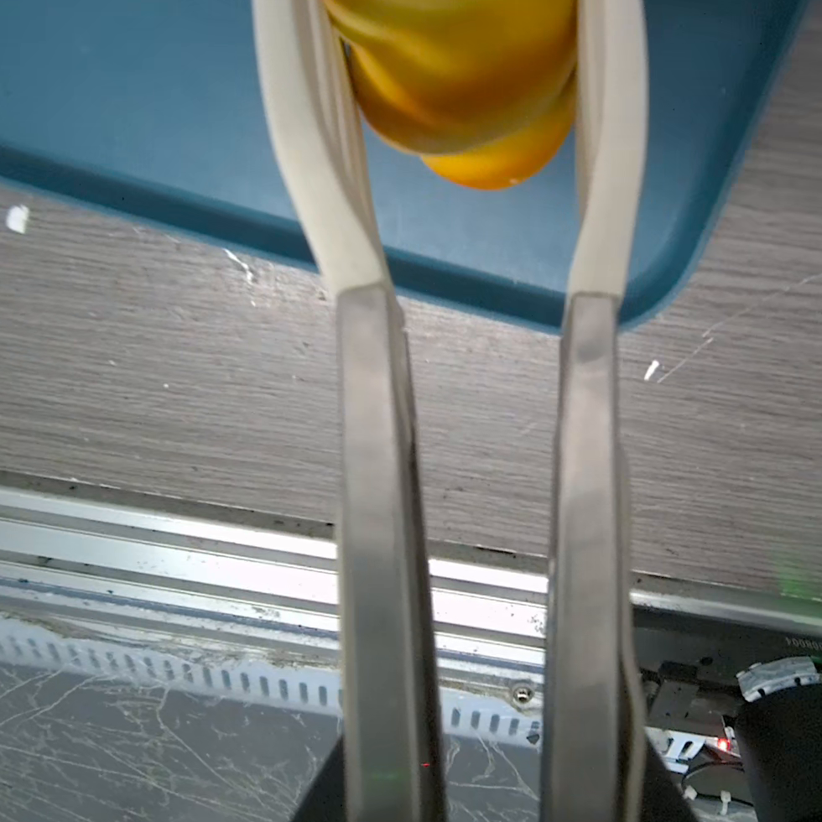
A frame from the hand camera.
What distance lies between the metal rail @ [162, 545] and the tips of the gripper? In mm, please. Distance is 243 mm.
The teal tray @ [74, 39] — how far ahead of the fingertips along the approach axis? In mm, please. About 134 mm along the axis.
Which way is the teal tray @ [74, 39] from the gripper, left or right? From what I can see, left.
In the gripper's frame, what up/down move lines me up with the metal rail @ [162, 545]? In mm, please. Move 99 mm down.
